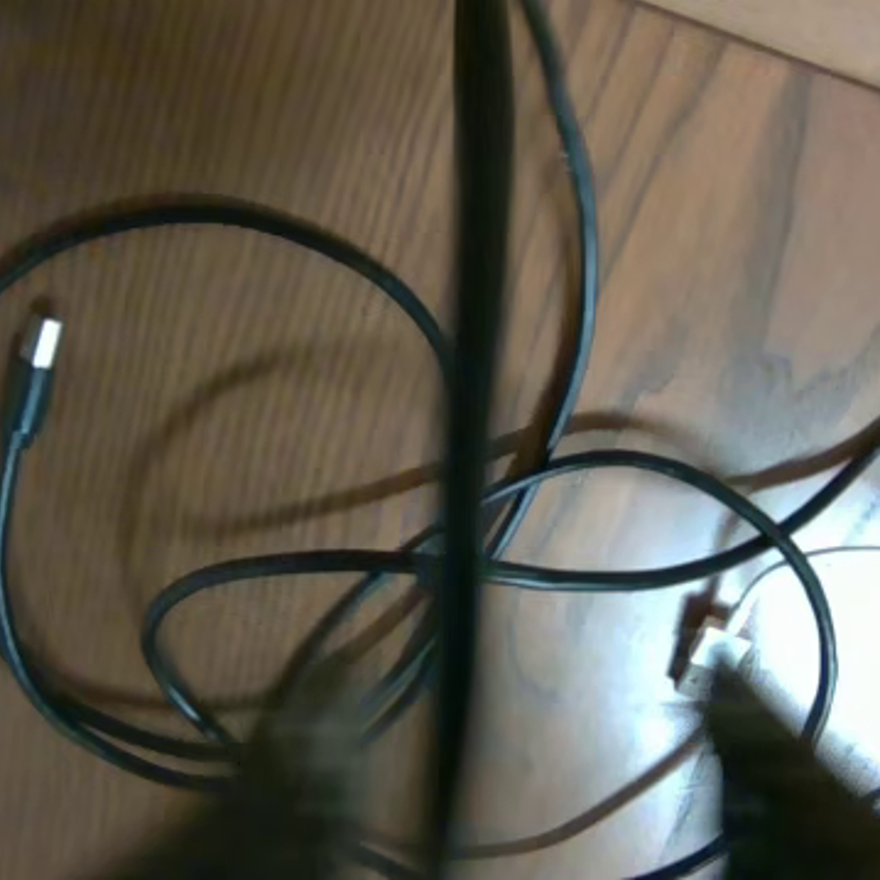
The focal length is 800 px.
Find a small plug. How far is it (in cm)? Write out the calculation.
Location: (30, 373)
Edge pixels: (17, 441), (40, 318)
Apparent size = √((40 − 17)² + (441 − 318)²) = 125 px
True size ≈ 3.3 cm
Depth = focal length × true size / apparent size = 800 × 3.3 / 125 = 21.1 cm
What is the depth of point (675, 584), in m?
0.227
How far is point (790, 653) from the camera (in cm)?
23.3
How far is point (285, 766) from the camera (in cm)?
6.6
